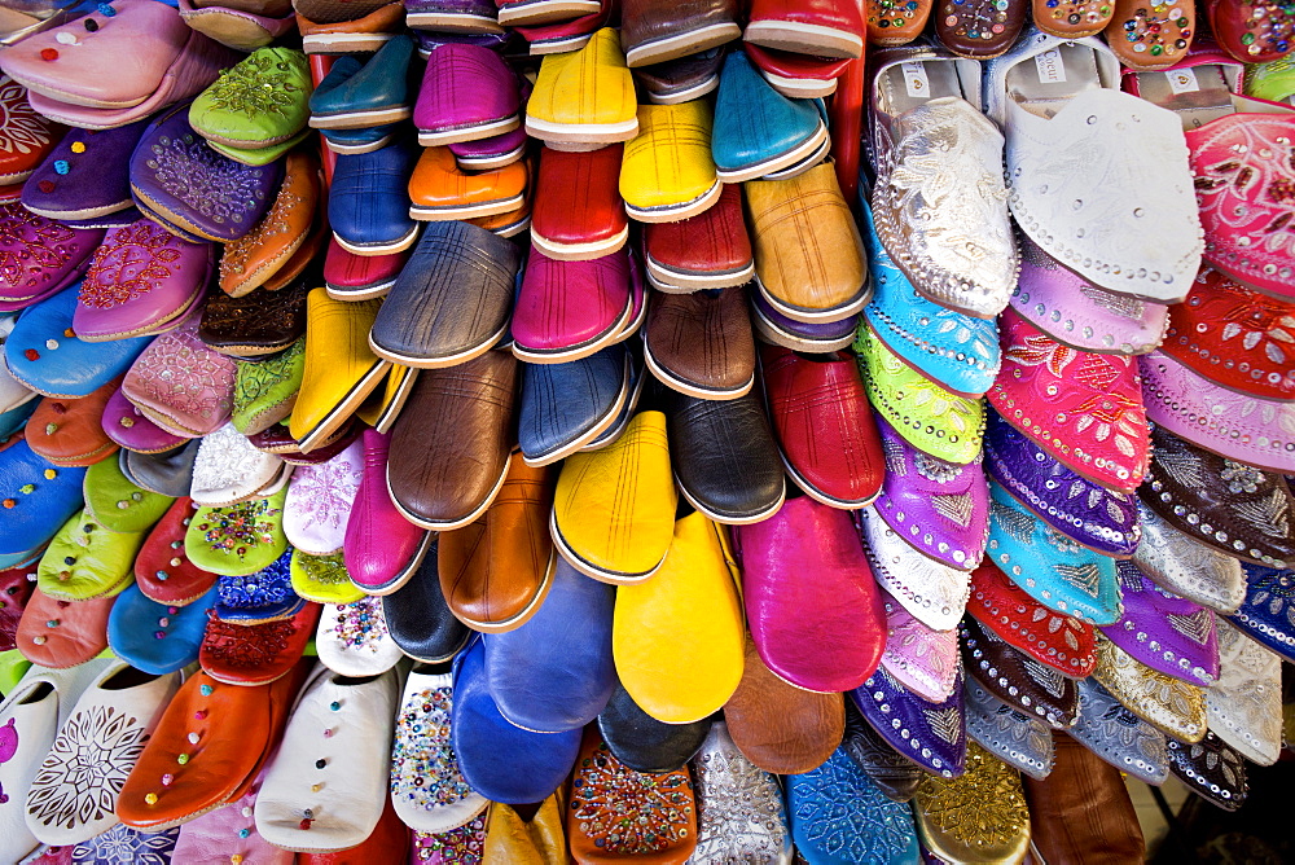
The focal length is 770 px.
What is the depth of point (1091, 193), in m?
0.356
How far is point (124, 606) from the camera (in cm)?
61.0
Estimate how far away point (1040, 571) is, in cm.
46.3
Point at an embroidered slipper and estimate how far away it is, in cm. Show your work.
Position in the image: (1031, 624)
Endpoints: (971, 583), (1094, 666)
Size in the image = √((1094 − 971)² + (666 − 583)²) = 148 px
Actual size ≈ 9.5 cm
Depth = focal length × actual size ÷ size in the image = 770 × 9.5 ÷ 148 = 49.4 cm
